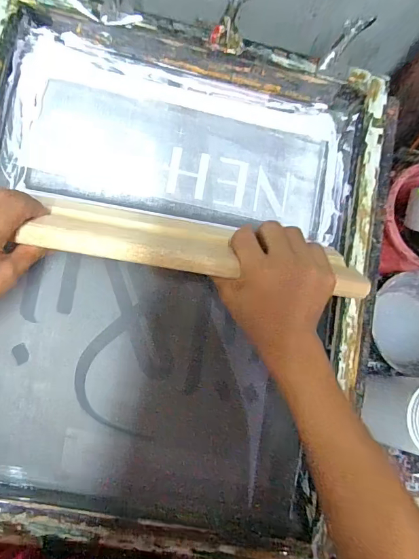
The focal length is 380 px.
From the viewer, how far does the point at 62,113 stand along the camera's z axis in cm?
42.8

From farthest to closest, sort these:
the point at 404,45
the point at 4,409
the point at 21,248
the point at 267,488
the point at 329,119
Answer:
the point at 404,45
the point at 329,119
the point at 267,488
the point at 4,409
the point at 21,248

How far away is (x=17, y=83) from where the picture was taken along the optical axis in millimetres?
415

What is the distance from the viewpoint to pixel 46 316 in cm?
38.5

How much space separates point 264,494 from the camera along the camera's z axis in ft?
1.34

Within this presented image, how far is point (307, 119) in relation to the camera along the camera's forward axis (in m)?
0.53

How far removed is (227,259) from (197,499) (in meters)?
0.25

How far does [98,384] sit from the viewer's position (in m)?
0.39

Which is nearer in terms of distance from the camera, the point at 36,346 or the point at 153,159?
the point at 36,346

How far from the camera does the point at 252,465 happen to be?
1.371 ft

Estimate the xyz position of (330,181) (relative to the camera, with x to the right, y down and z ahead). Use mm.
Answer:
(140, -115, 519)

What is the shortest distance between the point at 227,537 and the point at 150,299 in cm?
25.7

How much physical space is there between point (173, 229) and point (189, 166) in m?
0.12

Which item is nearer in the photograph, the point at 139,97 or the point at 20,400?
the point at 20,400

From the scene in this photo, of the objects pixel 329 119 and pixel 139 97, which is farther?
pixel 329 119

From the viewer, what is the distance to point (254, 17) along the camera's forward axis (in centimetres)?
59.4

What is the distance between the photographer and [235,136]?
0.49 metres

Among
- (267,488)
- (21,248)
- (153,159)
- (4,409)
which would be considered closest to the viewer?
(21,248)

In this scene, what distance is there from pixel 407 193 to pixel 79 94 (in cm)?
47.4

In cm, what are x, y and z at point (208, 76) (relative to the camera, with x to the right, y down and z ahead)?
(-0.7, -24.0, 48.7)

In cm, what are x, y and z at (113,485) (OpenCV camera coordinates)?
(-9.8, 21.2, 36.0)

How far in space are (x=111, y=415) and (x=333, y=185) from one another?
0.38 meters

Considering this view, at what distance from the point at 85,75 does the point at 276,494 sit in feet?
1.71
